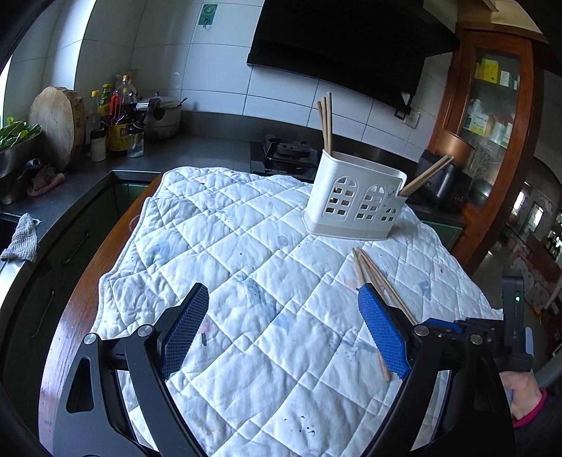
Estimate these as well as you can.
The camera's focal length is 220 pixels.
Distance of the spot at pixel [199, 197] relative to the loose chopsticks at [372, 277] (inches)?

13.8

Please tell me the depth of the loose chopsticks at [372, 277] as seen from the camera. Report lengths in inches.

12.5

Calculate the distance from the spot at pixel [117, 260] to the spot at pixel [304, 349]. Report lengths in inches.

10.4

